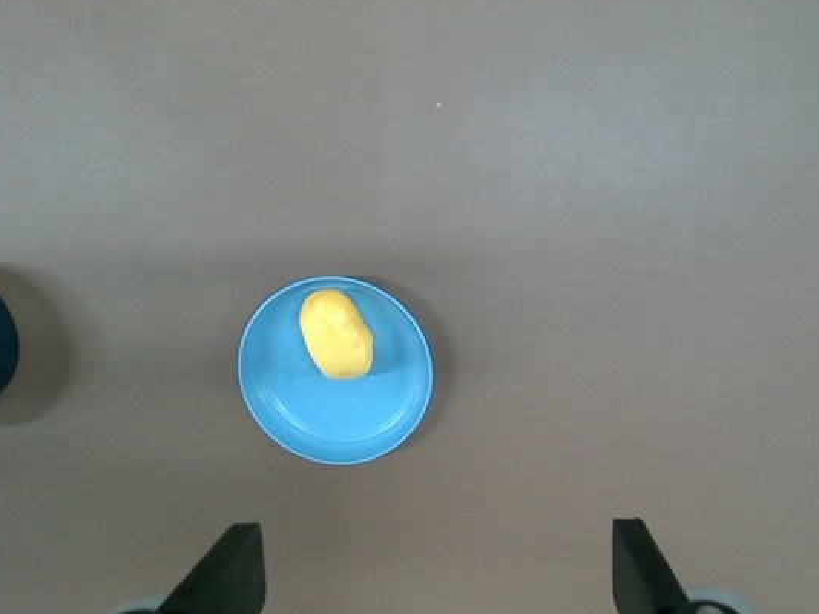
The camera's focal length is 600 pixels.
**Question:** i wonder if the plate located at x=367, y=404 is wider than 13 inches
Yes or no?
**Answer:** no

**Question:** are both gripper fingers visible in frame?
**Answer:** Yes, both dark fingers are visible along the bottom edge.

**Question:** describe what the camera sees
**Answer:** A round blue plate with a yellow, potato-shaped object on it sits on a plain grayish-brown surface. Part of a dark blue rounded object shows at the left edge. Two dark gripper fingers come in from the bottom of the frame.

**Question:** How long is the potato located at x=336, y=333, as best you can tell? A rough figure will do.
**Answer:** about 4 inches

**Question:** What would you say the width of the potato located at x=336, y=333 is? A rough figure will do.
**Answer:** about 2 inches

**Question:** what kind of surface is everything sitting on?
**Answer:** Plain grayish-brown flat surface

